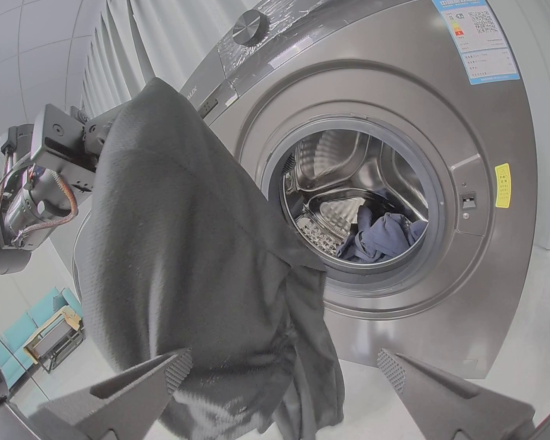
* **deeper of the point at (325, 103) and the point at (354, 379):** The point at (354, 379).
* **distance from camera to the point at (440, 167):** 21 cm.
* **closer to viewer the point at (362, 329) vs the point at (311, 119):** The point at (311, 119).
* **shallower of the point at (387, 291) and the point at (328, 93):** The point at (328, 93).
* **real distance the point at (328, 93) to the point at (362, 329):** 47 cm.
